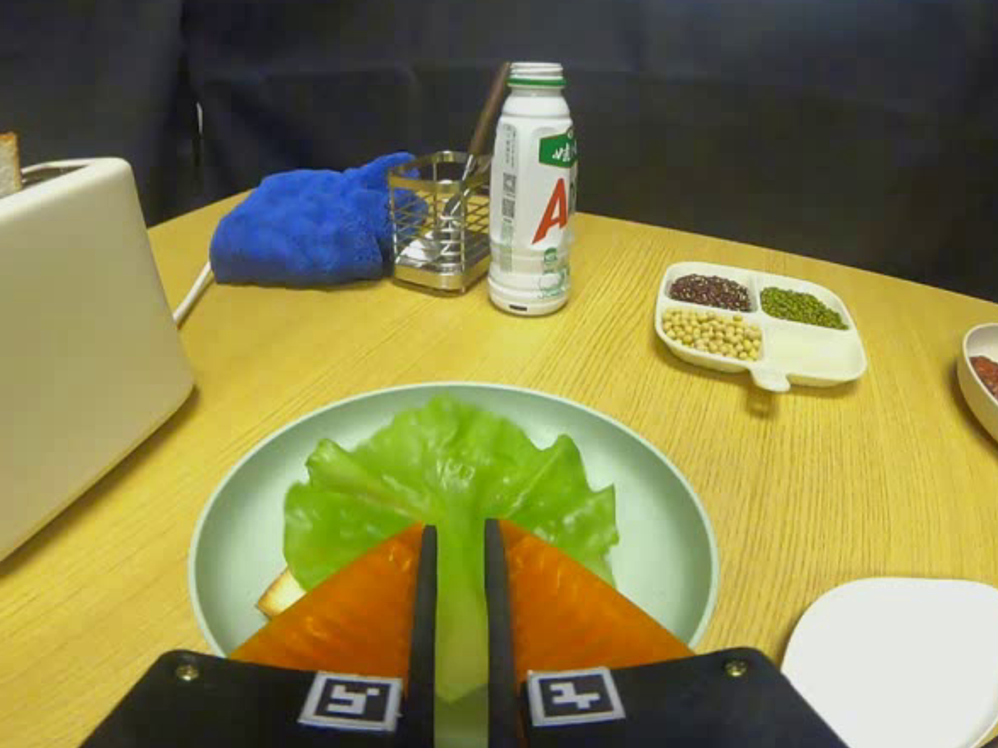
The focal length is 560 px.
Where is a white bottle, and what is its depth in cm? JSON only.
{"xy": [536, 141], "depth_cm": 35.1}
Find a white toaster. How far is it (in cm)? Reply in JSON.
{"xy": [7, 405], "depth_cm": 17.3}
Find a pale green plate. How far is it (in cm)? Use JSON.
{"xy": [663, 558], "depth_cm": 19.1}
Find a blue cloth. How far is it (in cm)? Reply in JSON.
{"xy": [308, 235], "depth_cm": 43.3}
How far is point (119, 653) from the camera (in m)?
0.14
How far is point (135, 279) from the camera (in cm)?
23.9
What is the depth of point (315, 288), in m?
0.46
